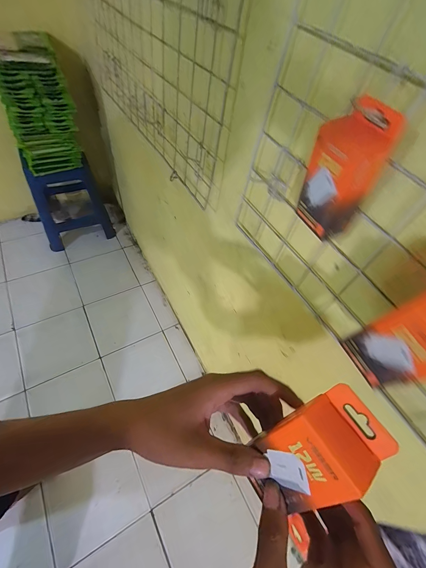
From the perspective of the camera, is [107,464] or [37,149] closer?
[107,464]

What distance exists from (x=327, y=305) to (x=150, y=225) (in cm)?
91.0

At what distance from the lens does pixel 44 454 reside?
0.253m

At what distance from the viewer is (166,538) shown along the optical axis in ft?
2.910

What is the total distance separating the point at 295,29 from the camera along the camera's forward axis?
0.282 metres

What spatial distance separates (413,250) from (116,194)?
71.23 inches

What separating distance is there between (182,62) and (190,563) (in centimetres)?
137.0

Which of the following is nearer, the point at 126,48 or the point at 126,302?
the point at 126,48

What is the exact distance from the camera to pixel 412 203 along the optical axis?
24.8 centimetres

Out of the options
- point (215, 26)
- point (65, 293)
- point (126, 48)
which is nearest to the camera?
point (215, 26)

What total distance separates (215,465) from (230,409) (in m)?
0.077

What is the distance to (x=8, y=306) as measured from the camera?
4.347ft

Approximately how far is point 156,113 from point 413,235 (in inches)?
23.81

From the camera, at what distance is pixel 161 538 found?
34.82 inches

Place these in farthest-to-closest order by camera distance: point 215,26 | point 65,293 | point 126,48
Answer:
point 65,293 → point 126,48 → point 215,26

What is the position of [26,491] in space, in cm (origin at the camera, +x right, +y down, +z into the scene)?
(-62.4, 69.0, 87.6)

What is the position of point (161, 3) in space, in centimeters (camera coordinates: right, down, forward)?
(-9.3, -50.3, 46.0)

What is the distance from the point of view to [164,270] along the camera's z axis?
1.254 metres

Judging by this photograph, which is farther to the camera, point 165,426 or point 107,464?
point 107,464

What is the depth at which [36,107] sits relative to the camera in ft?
3.142

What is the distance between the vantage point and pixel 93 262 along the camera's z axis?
147.4 cm

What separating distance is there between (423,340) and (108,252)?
1.552m

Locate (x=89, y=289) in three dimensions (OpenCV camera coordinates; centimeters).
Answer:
(-65.6, 2.9, 138.1)
